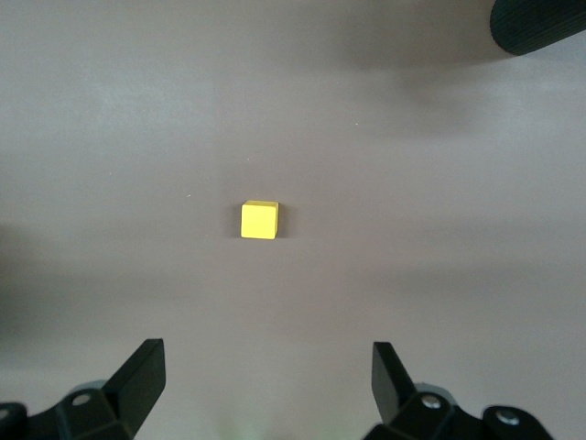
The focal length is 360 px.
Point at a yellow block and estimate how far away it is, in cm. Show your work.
Pixel: (259, 214)
Endpoints: (258, 237), (260, 201)
Apparent size = √((260 - 258)² + (237 - 201)²) = 36 px
Real size ≈ 5.5 cm
Distance = focal length × real size / apparent size = 360 × 5.5 / 36 = 55.0 cm
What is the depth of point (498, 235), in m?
0.561
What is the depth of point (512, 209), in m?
0.553
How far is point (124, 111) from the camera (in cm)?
54.1
